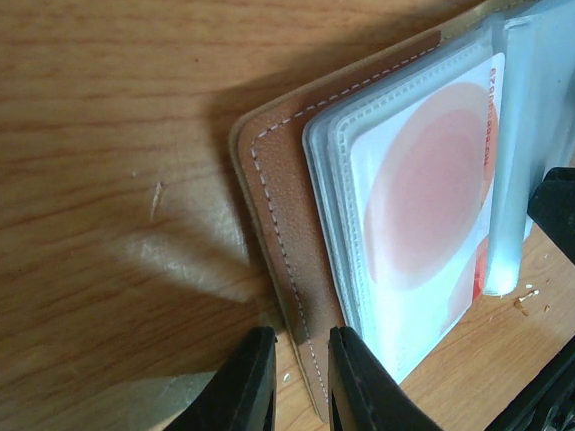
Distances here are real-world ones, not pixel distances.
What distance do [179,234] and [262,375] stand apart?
32 mm

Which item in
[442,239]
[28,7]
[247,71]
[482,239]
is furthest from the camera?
[482,239]

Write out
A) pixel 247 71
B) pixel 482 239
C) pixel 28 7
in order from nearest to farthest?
pixel 28 7, pixel 247 71, pixel 482 239

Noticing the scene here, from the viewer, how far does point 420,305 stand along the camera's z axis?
111 millimetres

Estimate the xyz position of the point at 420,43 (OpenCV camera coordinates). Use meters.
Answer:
(0.031, -0.040, 0.088)

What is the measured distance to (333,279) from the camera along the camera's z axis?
0.091 metres

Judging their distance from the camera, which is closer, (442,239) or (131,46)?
(131,46)

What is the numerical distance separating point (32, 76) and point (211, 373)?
0.069 m

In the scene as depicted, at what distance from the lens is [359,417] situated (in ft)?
0.200

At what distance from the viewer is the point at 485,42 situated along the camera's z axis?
8.9 centimetres

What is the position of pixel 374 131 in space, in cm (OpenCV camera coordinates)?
(1.6, -1.6, 7.3)

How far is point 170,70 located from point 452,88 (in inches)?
2.37

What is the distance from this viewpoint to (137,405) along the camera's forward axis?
0.081 m

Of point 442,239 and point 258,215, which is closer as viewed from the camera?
point 258,215

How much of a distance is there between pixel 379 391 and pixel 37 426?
2.35 inches

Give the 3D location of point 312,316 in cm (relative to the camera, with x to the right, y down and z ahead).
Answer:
(0.6, 2.5, 9.6)

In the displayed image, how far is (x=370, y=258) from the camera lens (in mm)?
87

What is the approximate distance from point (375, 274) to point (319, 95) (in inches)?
1.67

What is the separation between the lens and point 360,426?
2.34 inches

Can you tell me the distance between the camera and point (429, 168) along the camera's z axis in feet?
0.294

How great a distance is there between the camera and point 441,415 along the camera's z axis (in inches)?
7.83

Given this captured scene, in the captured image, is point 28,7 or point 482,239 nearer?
point 28,7

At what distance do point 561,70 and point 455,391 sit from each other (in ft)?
0.516
